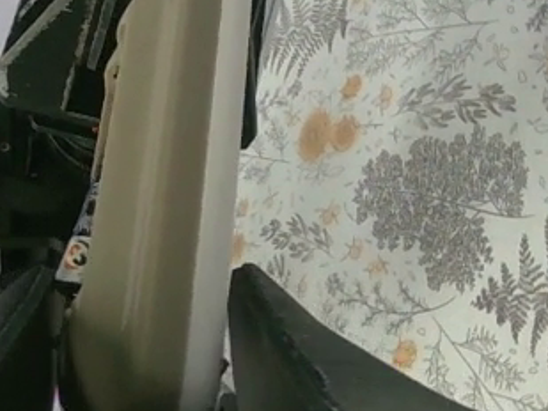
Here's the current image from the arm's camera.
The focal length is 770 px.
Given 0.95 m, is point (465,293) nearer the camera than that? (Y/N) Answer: Y
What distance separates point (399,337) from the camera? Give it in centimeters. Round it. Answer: 54 cm
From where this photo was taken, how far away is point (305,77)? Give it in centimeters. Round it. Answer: 69 cm
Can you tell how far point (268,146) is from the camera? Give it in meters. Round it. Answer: 0.72 m
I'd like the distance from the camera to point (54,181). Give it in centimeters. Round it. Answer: 31 cm
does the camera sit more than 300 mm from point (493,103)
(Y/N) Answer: Y
